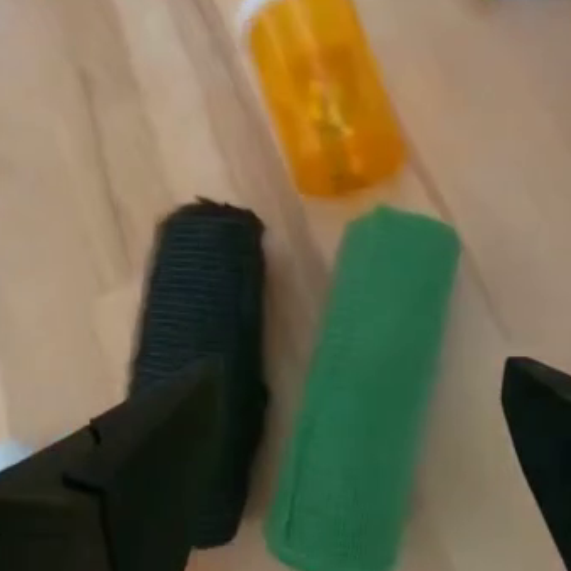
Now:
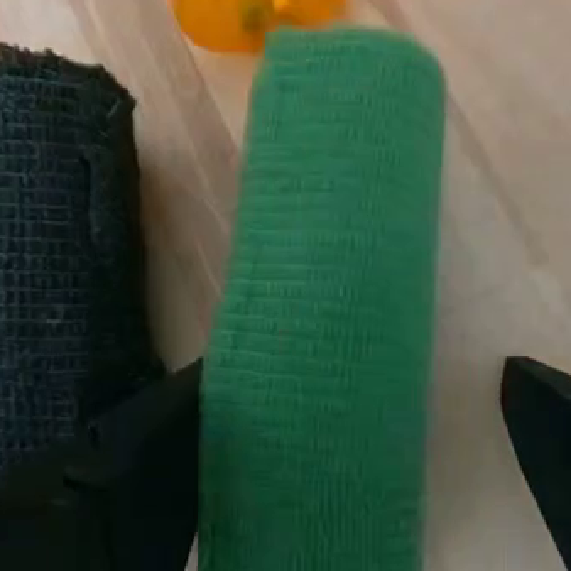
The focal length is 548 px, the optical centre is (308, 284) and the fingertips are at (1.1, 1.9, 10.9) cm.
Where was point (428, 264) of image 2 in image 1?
[440, 342]
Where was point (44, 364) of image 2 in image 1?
[209, 380]
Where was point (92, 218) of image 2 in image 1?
[241, 298]
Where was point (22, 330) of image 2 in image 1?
[199, 359]
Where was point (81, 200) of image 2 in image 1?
[238, 288]
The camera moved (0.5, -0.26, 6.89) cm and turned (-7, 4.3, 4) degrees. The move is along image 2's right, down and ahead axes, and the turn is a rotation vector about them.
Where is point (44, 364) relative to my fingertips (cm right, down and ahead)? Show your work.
In image 1: (209, 380)
Lens distortion: small
Corrected for the turn = (209, 380) rotated by (7, -4.3, -4) degrees = (172, 321)
Disparity in x = 172 − 44 = 128 px
Pixels from centre = 172 − 308 = -136 px
Depth = (focal length × move right − pixels from centre × move ahead) ÷ disparity = (548 × 0.5 − (-136) × 6.89) ÷ 128 = (274 − (-937.04)) ÷ 128 = 1211.04 ÷ 128 = 9.5 cm
Right of the camera = (x − centre x) × depth ÷ focal length = (44 − 308) × 9.5 ÷ 548 = -4.6 cm
Down from the camera = (y − centre y) × depth ÷ focal length = (364 − 284) × 9.5 ÷ 548 = 1.4 cm
From the fingertips = (right, down, depth) − fingertips = (-4.6, 1.4, 9.5) − (1.1, 1.9, 10.9) = (-5.7, -0.5, -1.4) cm
Between the fingers? no
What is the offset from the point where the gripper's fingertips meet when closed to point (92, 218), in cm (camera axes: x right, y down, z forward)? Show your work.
In image 1: (241, 298)
Lens distortion: small
Corrected for the turn = (241, 298) rotated by (7, -4.3, -4) degrees = (197, 237)
Disparity in x = 197 − 92 = 105 px
Pixels from centre = 197 − 308 = -111 px
Depth = (focal length × move right − pixels from centre × move ahead) ÷ disparity = (548 × 0.5 − (-111) × 6.89) ÷ 105 = (274 − (-764.79)) ÷ 105 = 1038.79 ÷ 105 = 9.9 cm
Right of the camera = (x − centre x) × depth ÷ focal length = (92 − 308) × 9.9 ÷ 548 = -3.9 cm
Down from the camera = (y − centre y) × depth ÷ focal length = (218 − 284) × 9.9 ÷ 548 = -1.2 cm
From the fingertips = (right, down, depth) − fingertips = (-3.9, -1.2, 9.9) − (1.1, 1.9, 10.9) = (-5.0, -3.1, -1.0) cm
Between the fingers? no
